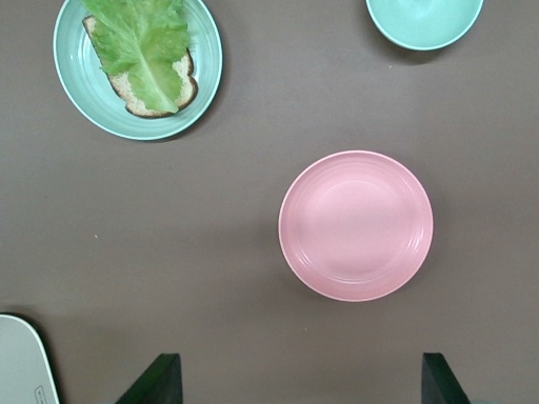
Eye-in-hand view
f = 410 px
Does the pink plate at pixel (357, 215) need to be pushed right or left to be horizontally centred in the photo?
=> left
Is the pink plate at pixel (357, 215) too broad to fit between fingers with a 40 centimeters opening? Reply YES or NO.
=> NO
